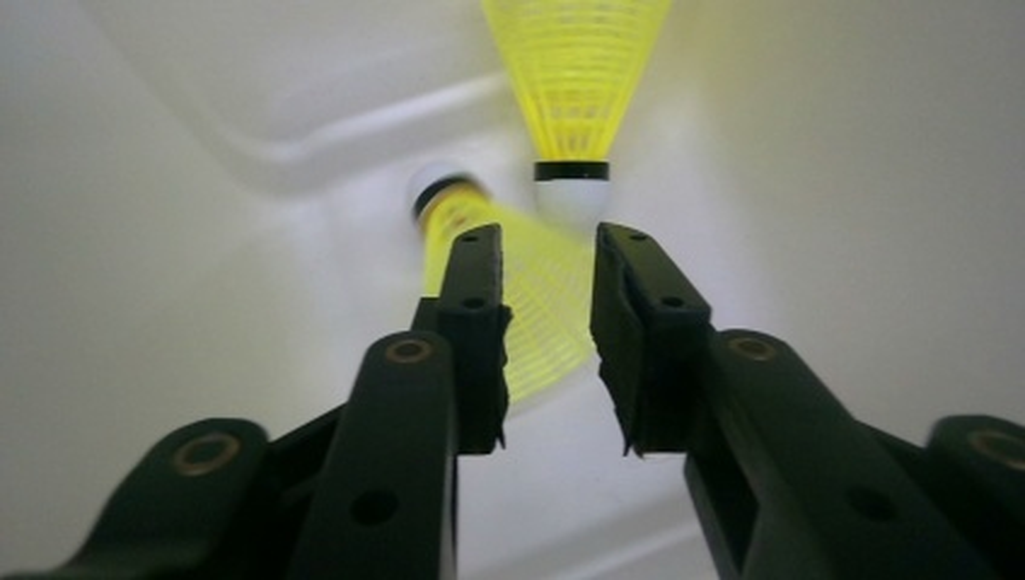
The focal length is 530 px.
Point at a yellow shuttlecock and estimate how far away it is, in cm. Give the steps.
Location: (545, 257)
Opposite edges: (426, 166), (581, 361)
Apparent span = √((581 − 426)² + (361 − 166)²) = 249 px
Actual span ≈ 9.4 cm
Distance from the camera = focal length × actual span ÷ apparent span = 530 × 9.4 ÷ 249 = 20.0 cm
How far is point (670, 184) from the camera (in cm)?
21.2
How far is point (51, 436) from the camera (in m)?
0.187
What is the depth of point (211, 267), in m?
0.190
